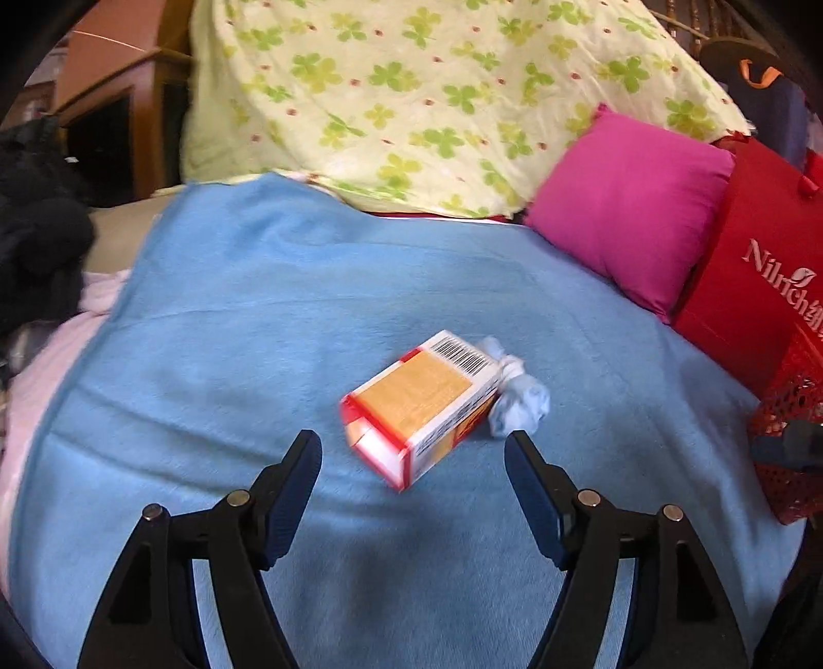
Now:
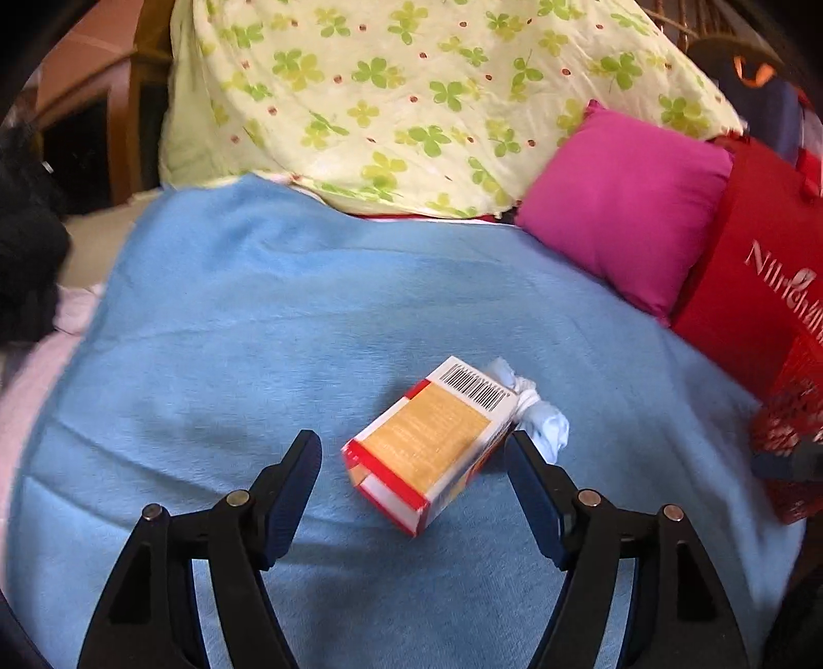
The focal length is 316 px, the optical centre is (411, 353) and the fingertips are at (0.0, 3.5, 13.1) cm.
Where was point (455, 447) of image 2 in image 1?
[439, 403]
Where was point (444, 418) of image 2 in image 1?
[432, 379]
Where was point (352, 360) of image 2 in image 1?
[359, 337]
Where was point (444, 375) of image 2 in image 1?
[434, 345]
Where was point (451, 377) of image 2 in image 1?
[440, 347]
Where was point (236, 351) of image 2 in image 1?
[254, 328]
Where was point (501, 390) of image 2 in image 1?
[485, 359]
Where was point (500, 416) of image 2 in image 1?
[482, 380]
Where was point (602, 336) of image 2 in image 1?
[599, 329]
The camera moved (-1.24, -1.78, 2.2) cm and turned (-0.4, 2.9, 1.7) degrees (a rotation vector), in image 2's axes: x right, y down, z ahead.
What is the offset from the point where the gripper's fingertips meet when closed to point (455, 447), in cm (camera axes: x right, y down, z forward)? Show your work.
Same point in image 1: (439, 403)
Lens distortion: small
Corrected for the turn = (439, 403) rotated by (0.4, -2.9, -1.7) degrees = (424, 400)
Parallax in y = 400 - 447 = -47 px
Pixels from centre = 400 - 353 = 47 px
Depth = (focal length * move down - pixels from centre * move ahead) / parallax = (316 * (-1.78) - 47 * 2.2) / (-47) = (-562.48 - 103.4) / (-47) = -665.88 / (-47) = 14.2 cm
Right of the camera ~ 2.0 cm
Down from the camera ~ 4.4 cm
Offset = (right, down, depth) - fingertips = (2.0, 4.4, 14.2) - (0.0, 3.5, 13.1) = (2.0, 0.9, 1.1) cm
Is that point where the fingertips would close? maybe
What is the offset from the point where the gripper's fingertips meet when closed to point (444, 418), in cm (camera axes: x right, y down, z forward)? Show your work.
Same point in image 1: (432, 379)
Lens distortion: small
Corrected for the turn = (432, 379) rotated by (0.4, -2.9, -1.7) degrees = (417, 376)
Parallax in y = 376 - 418 = -42 px
Pixels from centre = 376 - 353 = 23 px
Depth = (focal length * move down - pixels from centre * move ahead) / parallax = (316 * (-1.78) - 23 * 2.2) / (-42) = (-562.48 - 50.6) / (-42) = -613.08 / (-42) = 14.6 cm
Right of the camera = (x - centre x) * depth / focal length = (444 - 411) * 14.6 / 316 = 1.5 cm
Down from the camera = (y - centre y) * depth / focal length = (418 - 353) * 14.6 / 316 = 3.0 cm
Offset = (right, down, depth) - fingertips = (1.5, 3.0, 14.6) - (0.0, 3.5, 13.1) = (1.5, -0.5, 1.5) cm
Is that point where the fingertips would close? no
